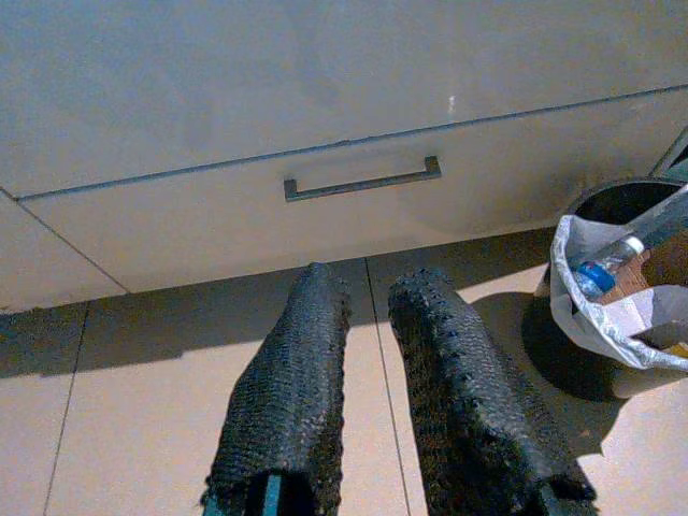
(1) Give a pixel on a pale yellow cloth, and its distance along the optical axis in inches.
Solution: This image doesn't seem to have a pale yellow cloth in it.
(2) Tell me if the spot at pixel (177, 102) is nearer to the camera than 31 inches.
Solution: yes
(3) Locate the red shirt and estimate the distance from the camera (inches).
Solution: This image doesn't seem to have a red shirt in it.
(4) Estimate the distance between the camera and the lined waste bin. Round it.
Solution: 23 inches from the camera.
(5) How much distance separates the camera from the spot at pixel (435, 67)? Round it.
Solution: 17 inches.
